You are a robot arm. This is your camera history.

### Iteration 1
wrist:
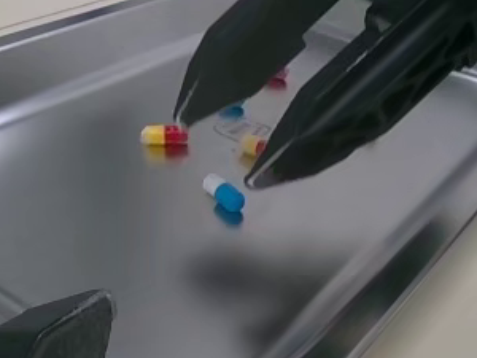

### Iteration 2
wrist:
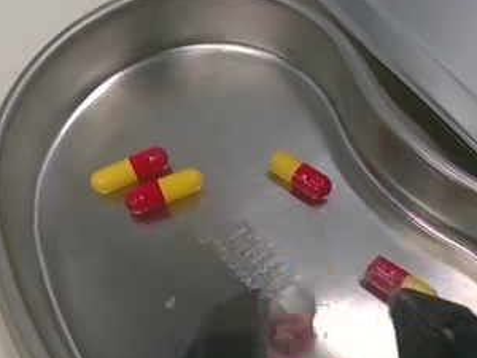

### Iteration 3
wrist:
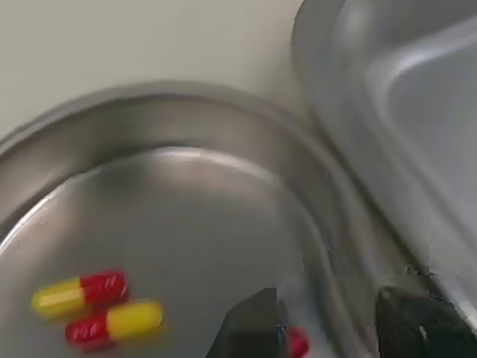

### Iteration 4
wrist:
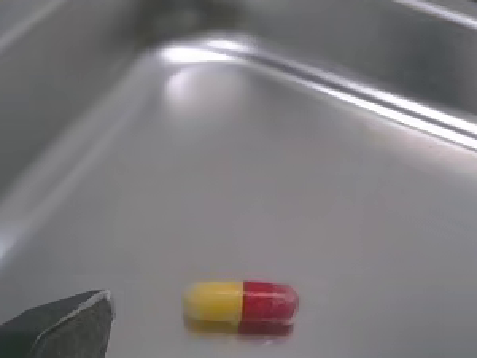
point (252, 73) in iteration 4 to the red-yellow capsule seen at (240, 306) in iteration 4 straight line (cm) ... 8.0
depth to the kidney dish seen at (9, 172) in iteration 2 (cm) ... 17.4
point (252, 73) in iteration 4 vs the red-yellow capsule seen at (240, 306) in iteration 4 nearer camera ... red-yellow capsule seen at (240, 306) in iteration 4
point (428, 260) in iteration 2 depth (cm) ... 16.3
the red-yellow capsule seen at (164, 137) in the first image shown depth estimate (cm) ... 25.7
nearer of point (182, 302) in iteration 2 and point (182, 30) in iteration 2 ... point (182, 302) in iteration 2
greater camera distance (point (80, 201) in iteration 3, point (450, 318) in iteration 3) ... point (80, 201) in iteration 3
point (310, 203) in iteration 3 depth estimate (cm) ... 16.3
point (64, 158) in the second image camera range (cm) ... 18.6
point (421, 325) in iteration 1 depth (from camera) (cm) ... 17.7
